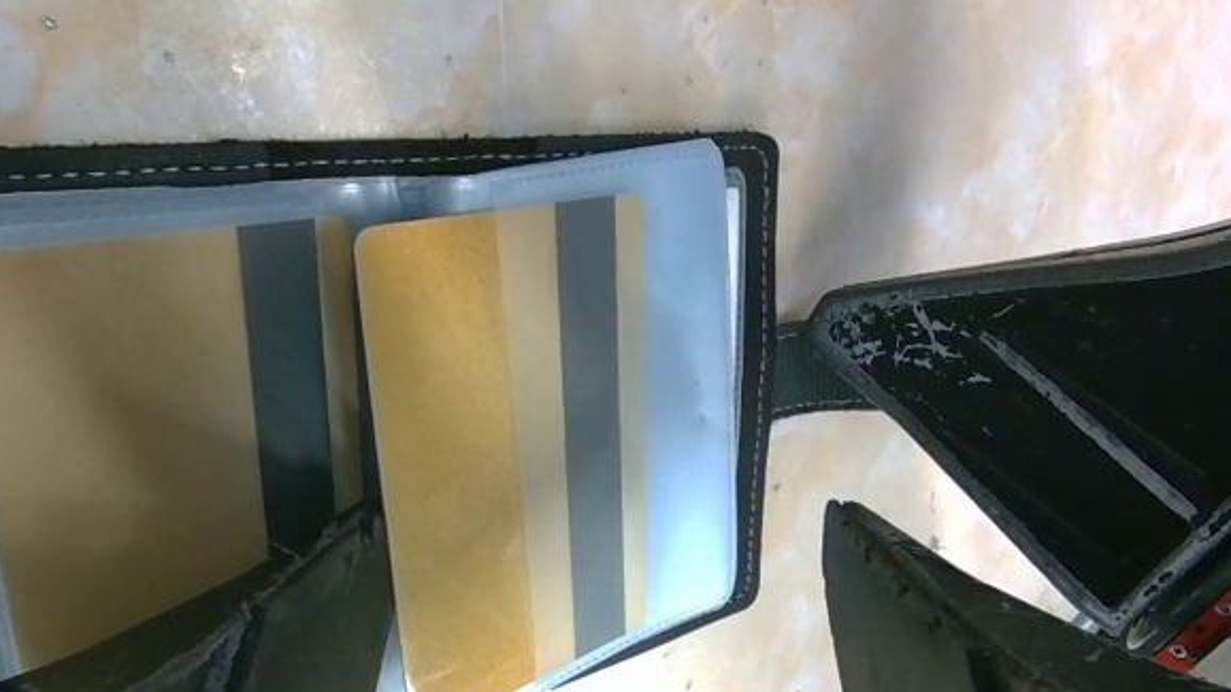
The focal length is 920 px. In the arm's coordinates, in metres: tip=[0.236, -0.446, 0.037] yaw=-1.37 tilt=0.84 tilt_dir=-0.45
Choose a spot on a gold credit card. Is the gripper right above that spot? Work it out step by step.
Gold credit card: at (503, 290)
Where the gripper would land: (555, 500)
Offset right in the image: about -0.011 m
Offset up in the image: about 0.037 m
Image right, in the arm's axes = (cos(yaw), sin(yaw)) = (cos(-1.37), sin(-1.37)) = (0.199, -0.980)
Image up, in the arm's axes = (-sin(yaw), cos(yaw)) = (0.980, 0.199)
Move = offset right * image right + offset up * image up = -0.011 * (0.199, -0.980) + 0.037 * (0.980, 0.199) = (0.034, 0.018) m
New position = tip + move = (0.236, -0.446) + (0.034, 0.018) = (0.270, -0.428) m
Length of the move = sqrt(0.034^2 + 0.018^2) = 0.038 m
Lined up (within 0.02 m)? 0.038 >= 0.02, so no
